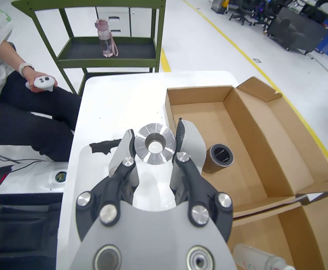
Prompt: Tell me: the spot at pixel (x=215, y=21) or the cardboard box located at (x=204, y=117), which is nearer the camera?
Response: The cardboard box located at (x=204, y=117).

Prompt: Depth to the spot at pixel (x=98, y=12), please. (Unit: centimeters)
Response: 131.3 centimeters.

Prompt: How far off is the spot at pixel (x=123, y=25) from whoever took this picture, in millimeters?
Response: 1460 millimeters.

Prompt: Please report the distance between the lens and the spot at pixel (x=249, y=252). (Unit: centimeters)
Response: 18.1 centimeters.

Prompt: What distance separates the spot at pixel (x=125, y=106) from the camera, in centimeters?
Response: 39.6 centimeters.

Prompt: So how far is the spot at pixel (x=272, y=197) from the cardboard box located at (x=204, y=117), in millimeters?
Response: 255 millimeters.

